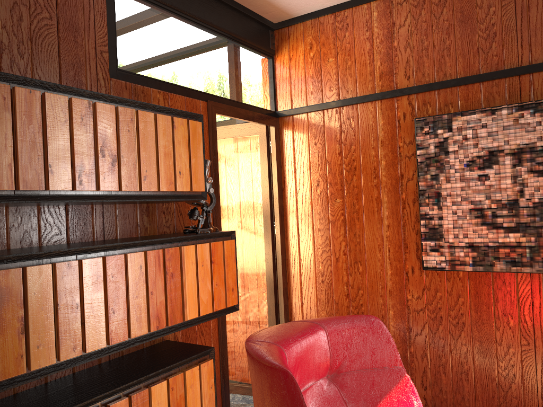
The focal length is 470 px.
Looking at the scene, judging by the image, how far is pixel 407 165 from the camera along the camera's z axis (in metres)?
2.77

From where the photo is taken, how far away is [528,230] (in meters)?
2.38

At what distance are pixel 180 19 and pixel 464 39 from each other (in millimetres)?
1554

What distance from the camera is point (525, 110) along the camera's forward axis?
7.78ft

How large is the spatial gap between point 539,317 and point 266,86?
2.12 metres

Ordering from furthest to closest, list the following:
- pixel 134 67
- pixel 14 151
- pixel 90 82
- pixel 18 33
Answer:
1. pixel 134 67
2. pixel 90 82
3. pixel 18 33
4. pixel 14 151

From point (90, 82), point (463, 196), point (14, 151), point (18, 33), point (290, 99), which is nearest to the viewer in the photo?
point (14, 151)

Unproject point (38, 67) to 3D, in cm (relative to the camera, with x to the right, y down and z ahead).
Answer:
(-89, -52, 180)

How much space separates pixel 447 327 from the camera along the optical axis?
267 cm

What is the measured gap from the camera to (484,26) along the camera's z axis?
2535 millimetres

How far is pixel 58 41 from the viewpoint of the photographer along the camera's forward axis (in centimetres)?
188

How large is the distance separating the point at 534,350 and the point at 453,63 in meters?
1.59

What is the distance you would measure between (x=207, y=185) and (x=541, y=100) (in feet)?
5.61

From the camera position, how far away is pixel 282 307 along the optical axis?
126 inches

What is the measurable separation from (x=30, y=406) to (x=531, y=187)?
7.80ft

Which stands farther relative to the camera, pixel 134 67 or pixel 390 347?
pixel 134 67

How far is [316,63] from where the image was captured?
3085 mm

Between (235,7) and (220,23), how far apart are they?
7.1 inches

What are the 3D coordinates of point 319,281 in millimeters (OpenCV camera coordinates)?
(317, 512, 3102)

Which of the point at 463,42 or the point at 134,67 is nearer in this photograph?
the point at 134,67

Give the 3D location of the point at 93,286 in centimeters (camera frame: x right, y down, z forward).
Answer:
(-60, 28, 159)

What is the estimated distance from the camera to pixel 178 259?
1.94 metres

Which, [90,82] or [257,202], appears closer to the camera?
[90,82]
